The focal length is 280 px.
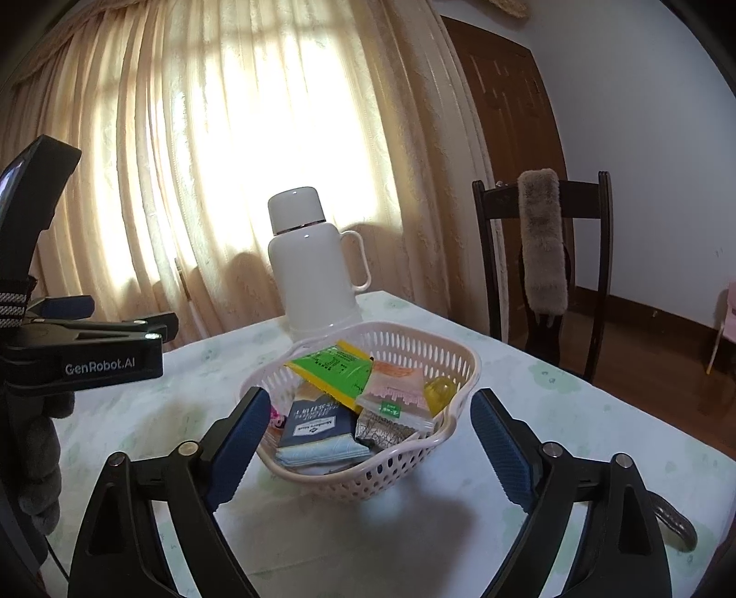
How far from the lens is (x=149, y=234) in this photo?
71.0cm

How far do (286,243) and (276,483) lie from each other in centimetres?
32.0

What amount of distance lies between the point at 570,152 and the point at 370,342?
7.271 feet

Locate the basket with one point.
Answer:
(368, 479)

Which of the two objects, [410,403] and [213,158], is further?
[213,158]

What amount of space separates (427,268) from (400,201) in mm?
302

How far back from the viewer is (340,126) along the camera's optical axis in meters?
0.882

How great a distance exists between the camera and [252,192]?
83.5 cm

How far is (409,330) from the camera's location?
10.20 inches

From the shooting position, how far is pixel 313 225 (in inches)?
15.89

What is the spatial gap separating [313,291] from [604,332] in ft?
6.494

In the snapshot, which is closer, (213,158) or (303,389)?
(303,389)

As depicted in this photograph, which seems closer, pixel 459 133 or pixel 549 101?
pixel 459 133

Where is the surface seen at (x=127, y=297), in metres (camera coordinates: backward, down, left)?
(-0.774, -0.050, 0.907)

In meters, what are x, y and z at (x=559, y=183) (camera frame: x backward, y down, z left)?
(-0.524, -0.311, -0.464)

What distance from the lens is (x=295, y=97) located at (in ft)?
2.554

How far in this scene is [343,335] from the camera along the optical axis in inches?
11.28

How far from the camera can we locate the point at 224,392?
1.157 feet
